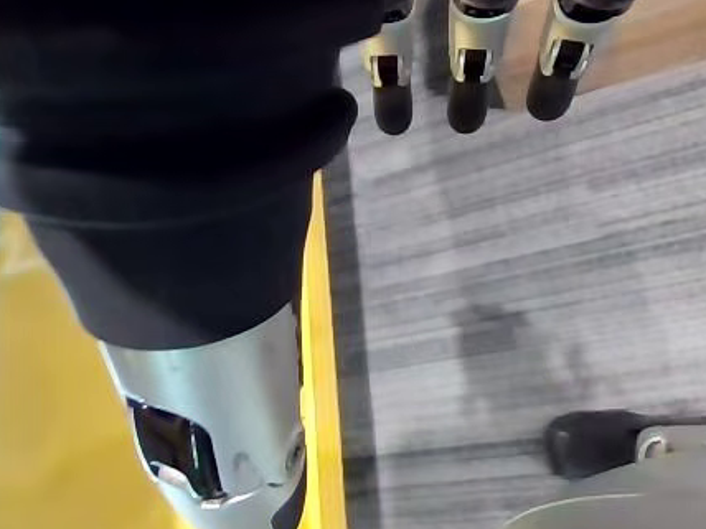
(1) Tell me the distance between the camera and the spot at pixel <685, 505>. Report lengths in cm.
Solution: Its depth is about 19.2 cm.
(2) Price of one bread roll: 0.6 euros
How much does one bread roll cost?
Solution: 0.6 euros
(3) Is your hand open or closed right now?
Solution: It is open.
(4) Tell me how far into the scene the spot at pixel <673, 386> sits, measured from the camera. Report lengths in cm.
Solution: Depth: 51.5 cm.
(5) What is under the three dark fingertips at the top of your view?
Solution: A grey, streaky floor surface is under the three fingertips.
(6) Which of the spot at pixel <121, 341> or the carpet at <675, 254> is the shorter distance from the camera?
Solution: The spot at pixel <121, 341> is nearer the lens.
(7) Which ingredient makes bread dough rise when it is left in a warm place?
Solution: Yeast
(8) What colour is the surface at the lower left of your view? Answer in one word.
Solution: Yellow
